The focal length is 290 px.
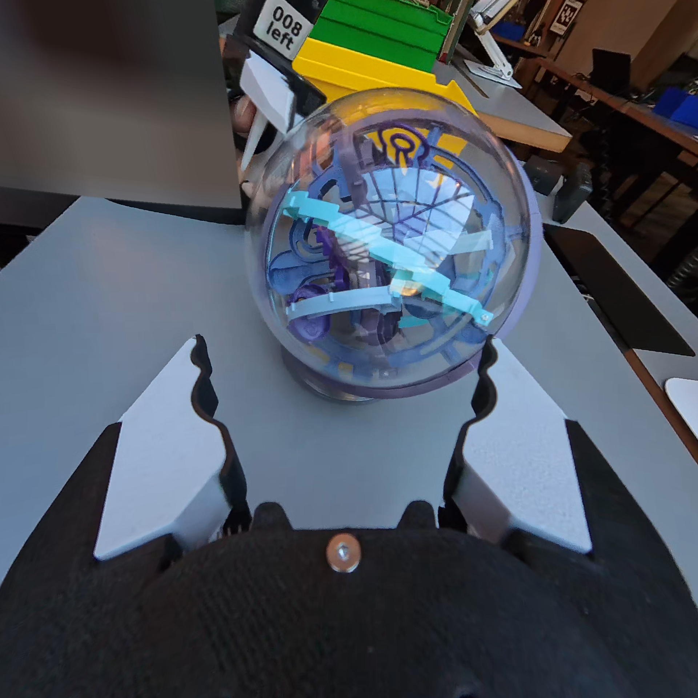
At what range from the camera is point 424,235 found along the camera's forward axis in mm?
127

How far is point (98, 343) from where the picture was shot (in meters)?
0.209

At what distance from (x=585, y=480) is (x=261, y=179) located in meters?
0.174

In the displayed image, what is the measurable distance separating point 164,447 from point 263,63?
0.227 meters

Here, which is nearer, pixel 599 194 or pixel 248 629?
pixel 248 629

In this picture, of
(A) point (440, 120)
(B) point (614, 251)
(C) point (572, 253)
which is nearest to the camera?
(A) point (440, 120)

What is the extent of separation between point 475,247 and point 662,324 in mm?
420

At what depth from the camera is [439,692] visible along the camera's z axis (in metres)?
0.037

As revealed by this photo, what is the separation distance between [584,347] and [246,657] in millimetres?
387

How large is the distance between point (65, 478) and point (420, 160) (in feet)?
0.800

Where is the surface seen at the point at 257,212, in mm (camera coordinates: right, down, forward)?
(-45, -67, 144)

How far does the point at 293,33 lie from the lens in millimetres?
234

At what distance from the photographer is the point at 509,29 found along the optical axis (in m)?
2.986

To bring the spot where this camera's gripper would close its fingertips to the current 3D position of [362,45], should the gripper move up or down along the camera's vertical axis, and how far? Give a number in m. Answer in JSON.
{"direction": "up", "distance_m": 0.585}

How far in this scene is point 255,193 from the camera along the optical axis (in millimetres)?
152

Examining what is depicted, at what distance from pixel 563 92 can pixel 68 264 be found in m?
3.277

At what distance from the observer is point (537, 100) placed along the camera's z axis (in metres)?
3.078

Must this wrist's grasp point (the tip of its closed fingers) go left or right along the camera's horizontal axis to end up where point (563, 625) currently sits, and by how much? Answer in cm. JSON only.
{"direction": "right", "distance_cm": 3.3}

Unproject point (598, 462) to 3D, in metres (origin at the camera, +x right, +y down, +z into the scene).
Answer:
(0.059, 0.027, 0.070)

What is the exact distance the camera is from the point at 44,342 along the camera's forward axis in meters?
0.201

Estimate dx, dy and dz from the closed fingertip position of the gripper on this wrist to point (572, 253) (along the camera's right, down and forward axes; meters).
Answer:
(0.334, -0.129, 0.283)

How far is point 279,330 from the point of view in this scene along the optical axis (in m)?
0.145

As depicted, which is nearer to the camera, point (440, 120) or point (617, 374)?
point (440, 120)

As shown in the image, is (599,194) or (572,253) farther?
(599,194)

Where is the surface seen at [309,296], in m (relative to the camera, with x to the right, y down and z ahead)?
(-0.018, -0.025, 0.137)

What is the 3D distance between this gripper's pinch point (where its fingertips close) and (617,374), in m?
0.316

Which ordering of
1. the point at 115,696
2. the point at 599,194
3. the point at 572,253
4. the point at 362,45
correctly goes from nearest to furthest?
the point at 115,696
the point at 572,253
the point at 362,45
the point at 599,194
